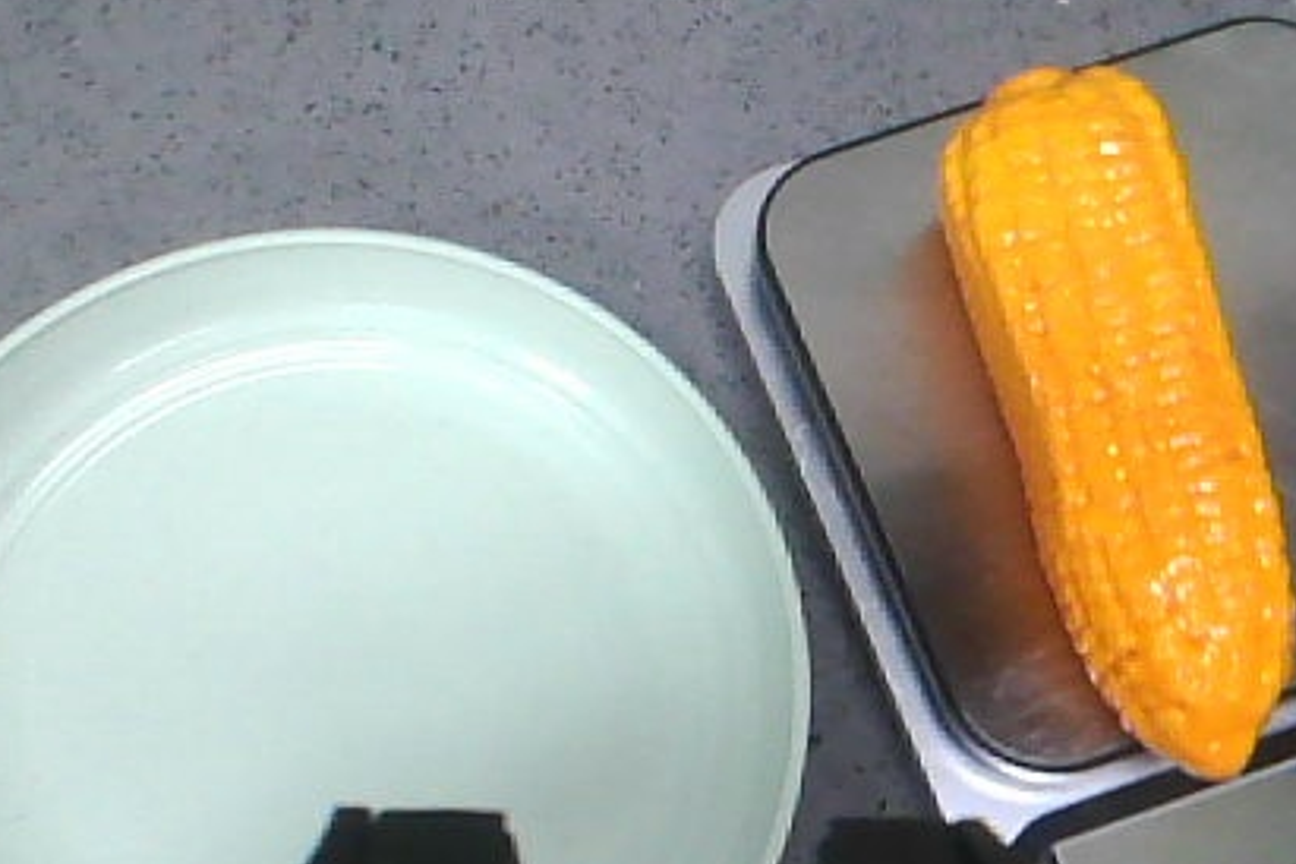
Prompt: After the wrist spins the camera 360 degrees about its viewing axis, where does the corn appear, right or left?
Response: right

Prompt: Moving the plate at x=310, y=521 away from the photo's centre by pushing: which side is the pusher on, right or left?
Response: right

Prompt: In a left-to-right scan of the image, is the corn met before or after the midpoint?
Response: after

